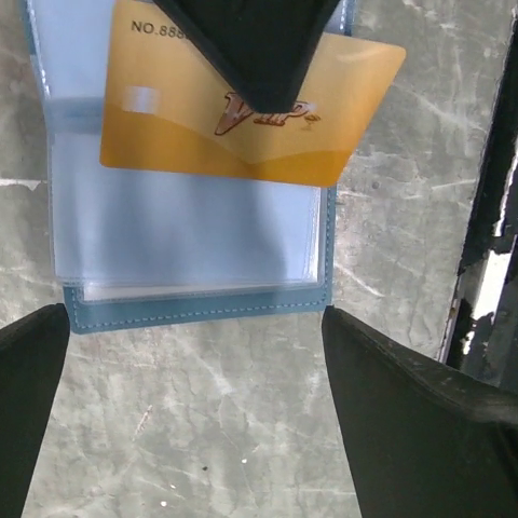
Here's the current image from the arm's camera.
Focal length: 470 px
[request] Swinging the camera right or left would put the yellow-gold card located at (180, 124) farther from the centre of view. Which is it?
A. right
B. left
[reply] A
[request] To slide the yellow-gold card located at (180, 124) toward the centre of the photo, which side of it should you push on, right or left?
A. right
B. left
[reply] B
